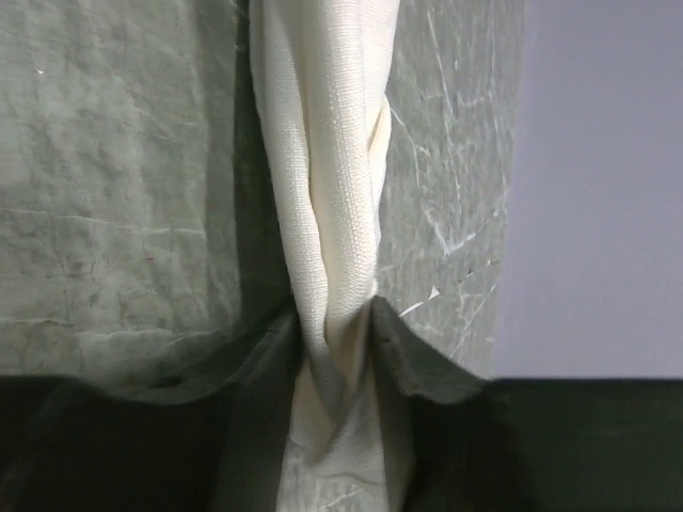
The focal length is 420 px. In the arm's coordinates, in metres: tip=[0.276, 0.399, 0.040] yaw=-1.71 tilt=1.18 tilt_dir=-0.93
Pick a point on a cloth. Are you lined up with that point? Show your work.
Cloth: pixel (321, 52)
Going straight down, the gripper lands at: (274, 295)
Offset right in the image ≈ -0.021 m, after correcting for the viewing angle (in raw pixels, the point is right of the landing spot)
Offset up in the image ≈ 0.078 m
Image right, in the arm's axes = (cos(yaw), sin(yaw)) = (cos(-1.71), sin(-1.71)) = (-0.139, -0.990)
Image up, in the arm's axes = (-sin(yaw), cos(yaw)) = (0.990, -0.139)
Move = offset right × image right + offset up × image up = -0.021 × (-0.139, -0.990) + 0.078 × (0.990, -0.139) = (0.080, 0.010) m
Goal = tip + move = (0.276, 0.399) + (0.080, 0.010) = (0.356, 0.409) m
Distance to move = √(0.080² + 0.010²) = 0.081 m
Lined up (within 0.02 m)? 0.081 ≥ 0.02, so no
